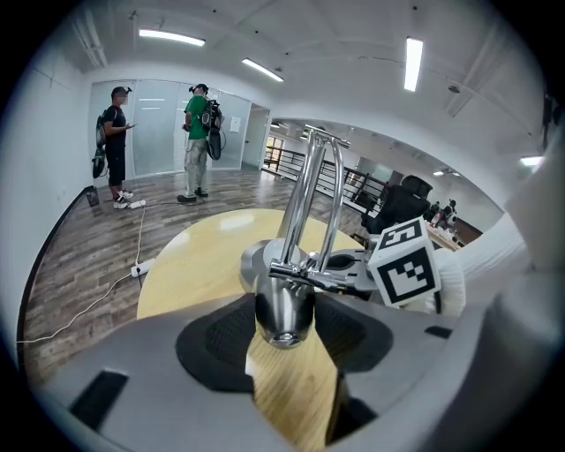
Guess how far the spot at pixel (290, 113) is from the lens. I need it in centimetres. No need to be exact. 377 cm
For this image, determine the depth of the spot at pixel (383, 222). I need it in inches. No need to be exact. 54 in
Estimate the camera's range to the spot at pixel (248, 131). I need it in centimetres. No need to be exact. 458 cm
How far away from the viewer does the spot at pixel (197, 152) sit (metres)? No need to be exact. 1.60 m
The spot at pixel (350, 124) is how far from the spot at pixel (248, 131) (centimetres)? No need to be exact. 381 cm
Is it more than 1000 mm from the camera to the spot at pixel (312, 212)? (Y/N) Y
